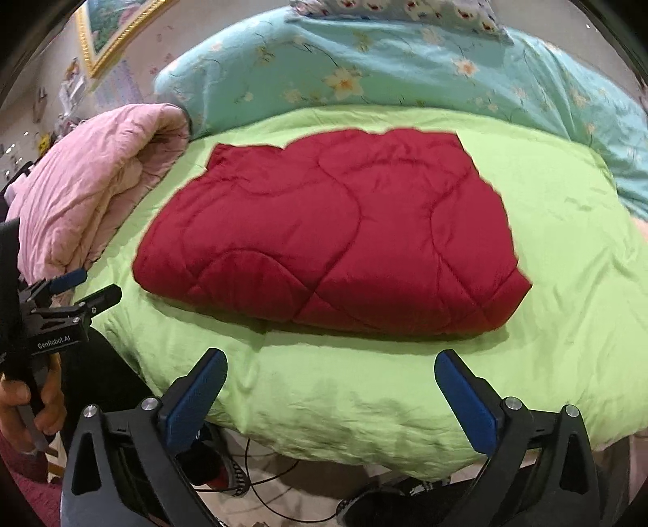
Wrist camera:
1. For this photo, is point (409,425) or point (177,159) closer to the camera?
Point (409,425).
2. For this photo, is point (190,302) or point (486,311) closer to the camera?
Point (486,311).
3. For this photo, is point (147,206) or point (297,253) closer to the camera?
Point (297,253).
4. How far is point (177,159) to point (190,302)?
70.6 centimeters.
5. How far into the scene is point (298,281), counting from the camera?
20.2 centimeters.
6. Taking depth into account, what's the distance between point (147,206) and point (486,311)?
78.9 centimeters.
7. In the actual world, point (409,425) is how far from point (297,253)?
16.6 centimeters.
